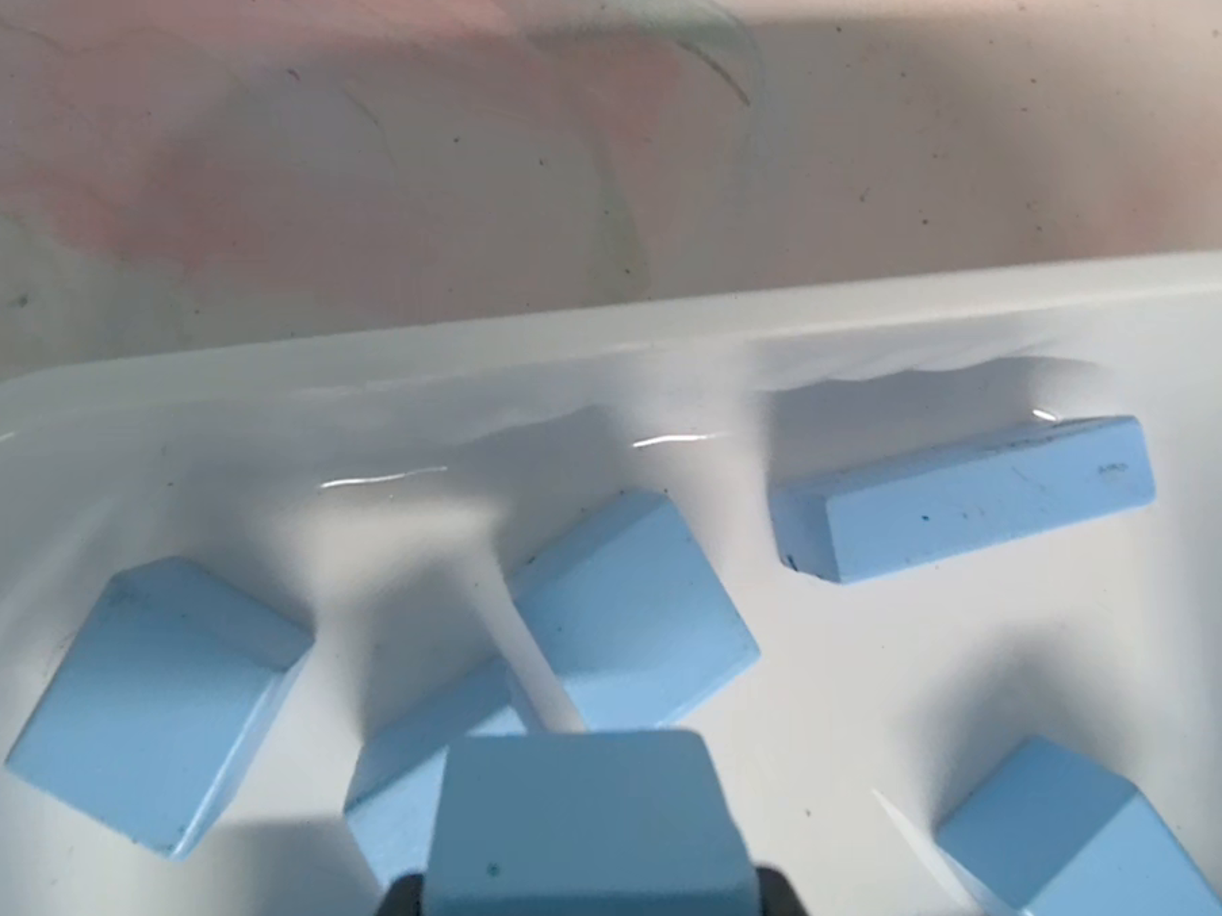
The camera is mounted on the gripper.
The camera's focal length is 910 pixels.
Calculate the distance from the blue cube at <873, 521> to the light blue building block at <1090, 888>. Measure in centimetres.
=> 6.8 cm
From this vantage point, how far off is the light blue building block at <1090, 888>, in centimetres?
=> 15.2 cm
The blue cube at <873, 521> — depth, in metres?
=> 0.153 m
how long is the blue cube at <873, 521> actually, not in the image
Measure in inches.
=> 2.6 in
